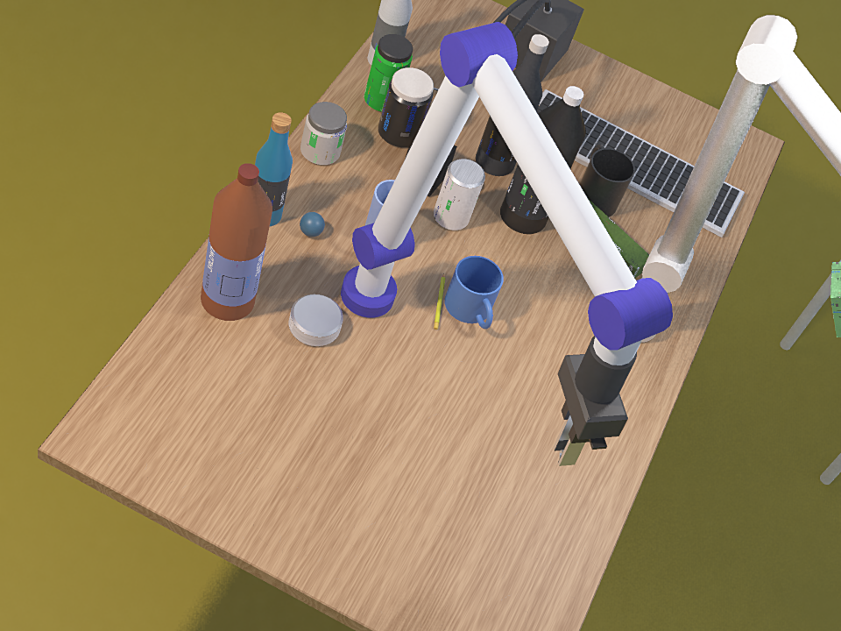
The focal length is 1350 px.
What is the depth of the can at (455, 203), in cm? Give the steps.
True size ≈ 13.0 cm
Opposite edges: (447, 229), (470, 160)
Size in pixels = √((470 − 447)² + (229 − 160)²) = 73 px
Distance = focal length × true size / size in pixels = 1350 × 13.0 / 73 = 240.4 cm
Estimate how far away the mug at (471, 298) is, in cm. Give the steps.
True size ≈ 11.2 cm
Opposite edges: (464, 321), (485, 258)
Size in pixels = √((485 − 464)² + (321 − 258)²) = 66 px
Distance = focal length × true size / size in pixels = 1350 × 11.2 / 66 = 229.1 cm
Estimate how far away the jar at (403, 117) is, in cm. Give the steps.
True size ≈ 14.5 cm
Opposite edges: (395, 146), (417, 69)
Size in pixels = √((417 − 395)² + (146 − 69)²) = 80 px
Distance = focal length × true size / size in pixels = 1350 × 14.5 / 80 = 244.7 cm
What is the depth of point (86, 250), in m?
3.078
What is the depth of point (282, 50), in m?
3.603
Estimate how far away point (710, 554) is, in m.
2.950
